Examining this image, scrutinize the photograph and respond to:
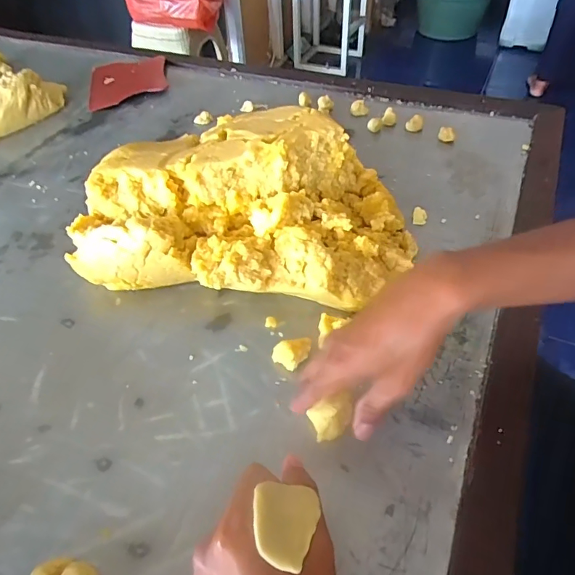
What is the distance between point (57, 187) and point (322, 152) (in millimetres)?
364

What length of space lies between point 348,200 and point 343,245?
9.2 cm

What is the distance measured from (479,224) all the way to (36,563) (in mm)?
511

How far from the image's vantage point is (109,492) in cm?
33.7

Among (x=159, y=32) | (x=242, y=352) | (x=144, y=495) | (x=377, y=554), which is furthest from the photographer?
(x=159, y=32)

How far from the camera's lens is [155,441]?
1.191 feet

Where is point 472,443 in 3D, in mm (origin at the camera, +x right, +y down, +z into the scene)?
(142, 120, 345)

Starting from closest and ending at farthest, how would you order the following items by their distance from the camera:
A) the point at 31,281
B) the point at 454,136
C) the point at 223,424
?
the point at 223,424
the point at 31,281
the point at 454,136

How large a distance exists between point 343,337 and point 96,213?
0.343 metres

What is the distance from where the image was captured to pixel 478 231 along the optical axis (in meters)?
0.508

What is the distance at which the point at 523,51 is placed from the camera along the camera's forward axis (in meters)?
2.369

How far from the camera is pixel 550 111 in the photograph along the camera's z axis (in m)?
0.640

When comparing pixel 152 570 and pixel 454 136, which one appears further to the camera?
pixel 454 136

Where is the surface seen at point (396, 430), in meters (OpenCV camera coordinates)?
(0.087, 0.113, 0.357)

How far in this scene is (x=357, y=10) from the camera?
2316 millimetres

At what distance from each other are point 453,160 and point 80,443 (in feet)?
1.759

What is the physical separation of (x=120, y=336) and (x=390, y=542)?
29.4 centimetres

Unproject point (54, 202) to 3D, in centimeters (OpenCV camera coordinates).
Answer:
(-29.7, -10.9, 57.3)

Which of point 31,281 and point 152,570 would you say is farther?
point 31,281

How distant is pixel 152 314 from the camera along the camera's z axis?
1.476 feet

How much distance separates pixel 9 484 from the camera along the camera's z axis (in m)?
0.340

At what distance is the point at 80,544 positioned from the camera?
0.316 metres

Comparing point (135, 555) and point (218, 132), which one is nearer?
point (135, 555)
